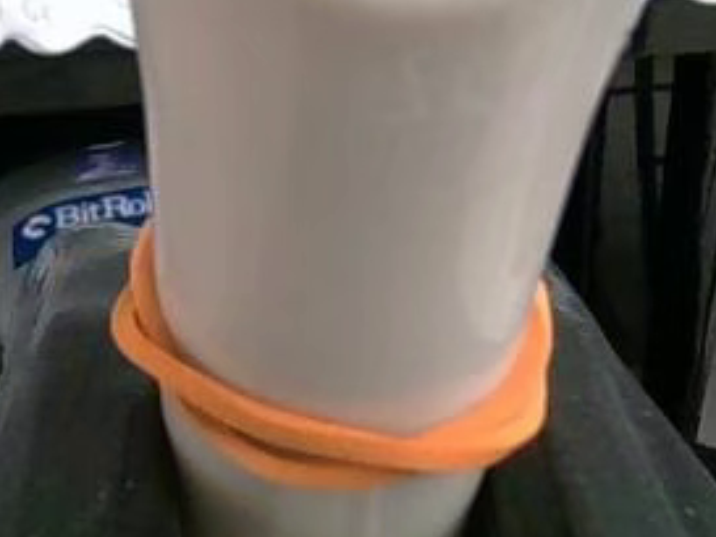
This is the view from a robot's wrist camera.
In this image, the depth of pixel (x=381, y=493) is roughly 6.2 cm.
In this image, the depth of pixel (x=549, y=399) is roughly 6.9 cm.
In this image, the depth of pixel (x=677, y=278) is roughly 89.3 cm.
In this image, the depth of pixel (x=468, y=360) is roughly 5.9 cm.
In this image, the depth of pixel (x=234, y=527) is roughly 6.5 cm.
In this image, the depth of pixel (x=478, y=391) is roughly 6.2 cm.
